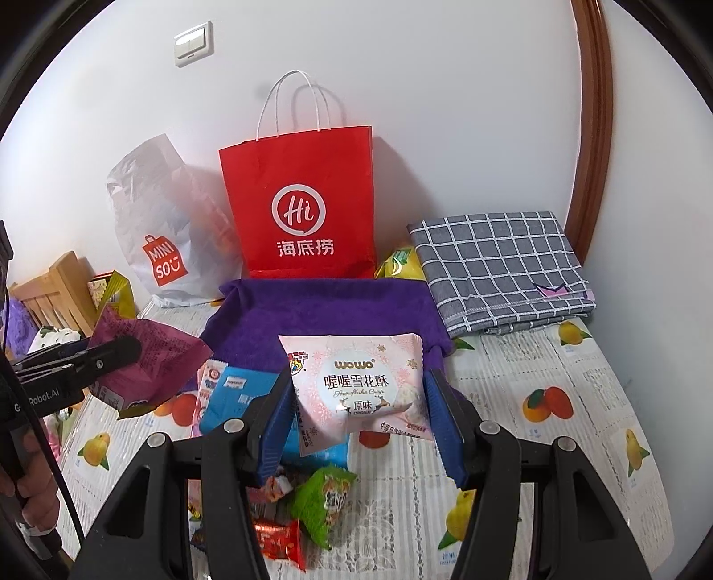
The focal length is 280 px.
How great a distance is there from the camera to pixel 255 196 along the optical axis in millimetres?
372

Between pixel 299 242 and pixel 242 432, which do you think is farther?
pixel 299 242

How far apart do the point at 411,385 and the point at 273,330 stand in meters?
0.339

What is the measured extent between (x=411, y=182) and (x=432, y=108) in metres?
0.151

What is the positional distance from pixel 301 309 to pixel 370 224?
174mm

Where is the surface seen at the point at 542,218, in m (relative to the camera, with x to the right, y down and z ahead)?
(0.373, -0.178, 0.462)

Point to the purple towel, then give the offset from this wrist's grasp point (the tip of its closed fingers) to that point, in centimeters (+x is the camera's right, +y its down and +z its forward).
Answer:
(321, 312), offset (-6.7, -2.3, 30.2)

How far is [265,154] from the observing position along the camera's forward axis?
332 millimetres

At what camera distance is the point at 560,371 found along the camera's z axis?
0.310 meters

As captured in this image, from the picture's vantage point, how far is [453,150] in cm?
42.8

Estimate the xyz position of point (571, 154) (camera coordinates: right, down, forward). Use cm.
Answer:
(44.8, -32.2, 39.5)

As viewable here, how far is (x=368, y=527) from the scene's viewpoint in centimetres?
18.9

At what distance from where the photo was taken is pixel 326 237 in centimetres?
41.4

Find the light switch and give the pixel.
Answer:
(193,43)

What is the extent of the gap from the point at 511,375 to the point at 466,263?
20.4cm

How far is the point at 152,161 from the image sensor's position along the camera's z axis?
11.23 inches

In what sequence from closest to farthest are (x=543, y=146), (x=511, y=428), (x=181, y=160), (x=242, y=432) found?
(x=242, y=432) < (x=511, y=428) < (x=181, y=160) < (x=543, y=146)

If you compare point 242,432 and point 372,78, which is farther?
point 372,78

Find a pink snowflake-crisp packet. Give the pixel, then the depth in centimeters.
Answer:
(361, 388), 9.8 centimeters

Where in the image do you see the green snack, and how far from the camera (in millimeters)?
[322,499], 173 millimeters

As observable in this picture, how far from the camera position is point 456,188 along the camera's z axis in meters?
0.473
